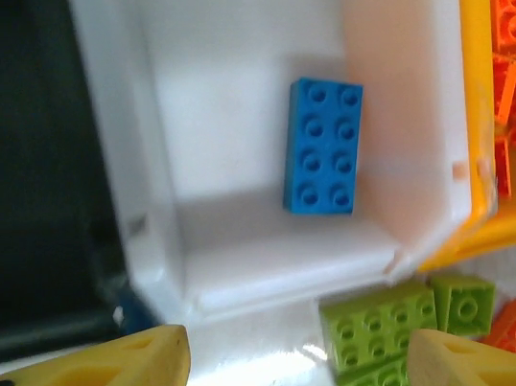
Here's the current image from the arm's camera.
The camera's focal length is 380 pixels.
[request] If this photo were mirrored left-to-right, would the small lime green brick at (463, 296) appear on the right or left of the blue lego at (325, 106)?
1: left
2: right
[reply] 1
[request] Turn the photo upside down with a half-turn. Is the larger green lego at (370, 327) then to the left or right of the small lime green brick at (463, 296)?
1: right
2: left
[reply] 1
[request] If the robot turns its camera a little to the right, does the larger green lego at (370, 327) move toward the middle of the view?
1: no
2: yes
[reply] 2
